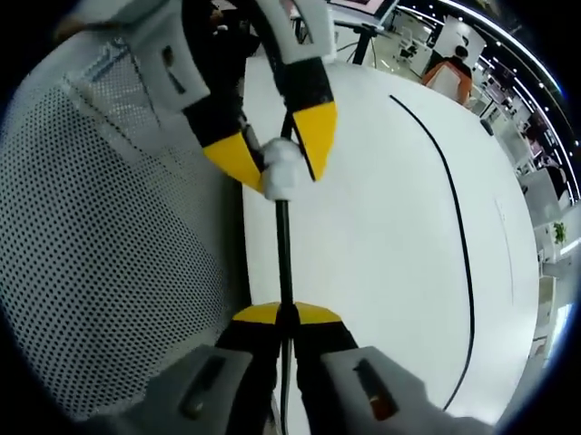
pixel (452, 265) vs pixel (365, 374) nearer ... Pixel (365, 374).
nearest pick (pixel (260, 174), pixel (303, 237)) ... Pixel (260, 174).
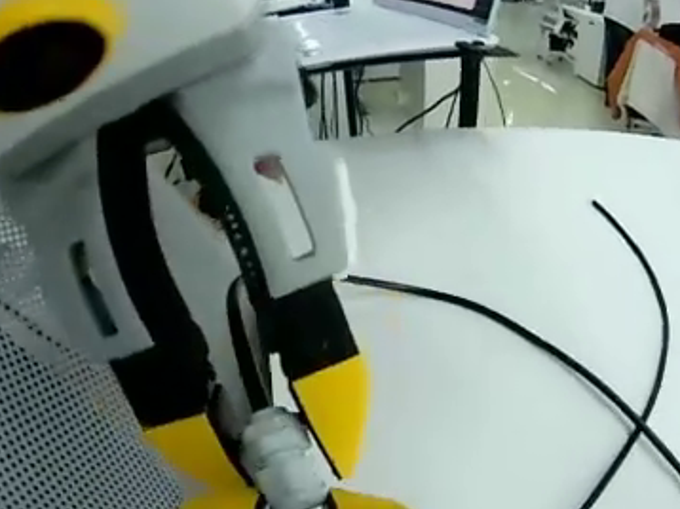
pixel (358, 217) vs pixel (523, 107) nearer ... Pixel (358, 217).
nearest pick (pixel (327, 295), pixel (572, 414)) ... Pixel (327, 295).
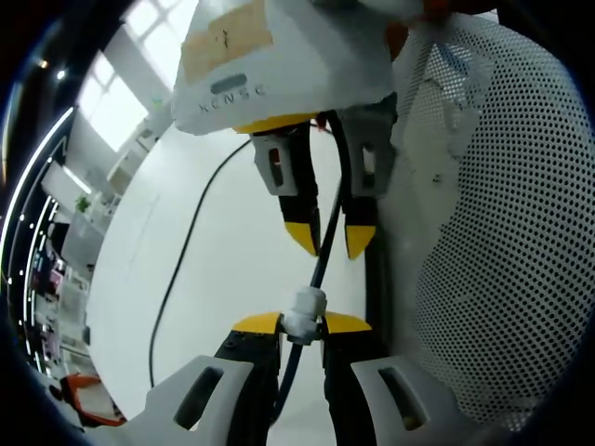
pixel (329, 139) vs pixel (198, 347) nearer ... Pixel (198, 347).
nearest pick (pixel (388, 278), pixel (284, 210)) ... Pixel (284, 210).
